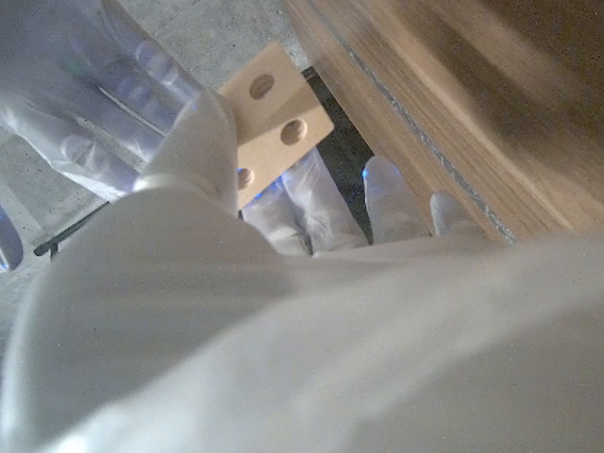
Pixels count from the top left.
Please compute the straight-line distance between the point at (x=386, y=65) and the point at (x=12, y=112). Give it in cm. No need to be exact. ~29 centimetres
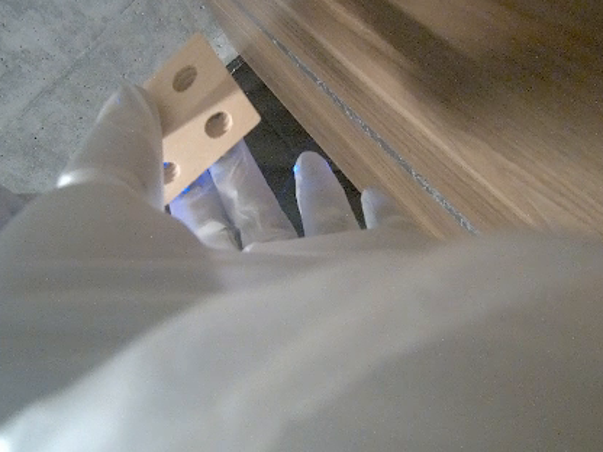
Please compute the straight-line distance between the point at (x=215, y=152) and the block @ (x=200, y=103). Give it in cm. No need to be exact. ~2 centimetres
